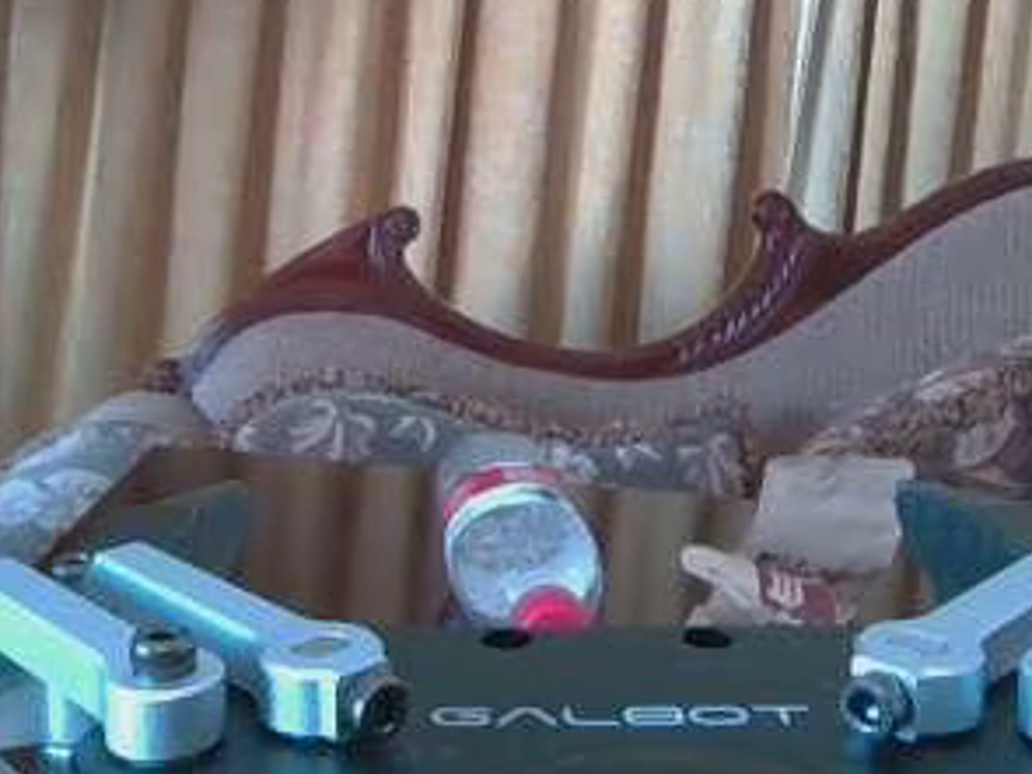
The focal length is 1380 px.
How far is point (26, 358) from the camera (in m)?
2.579
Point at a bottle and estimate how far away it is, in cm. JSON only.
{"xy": [519, 541], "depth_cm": 62.4}
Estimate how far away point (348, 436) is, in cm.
174.6
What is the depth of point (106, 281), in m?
2.574
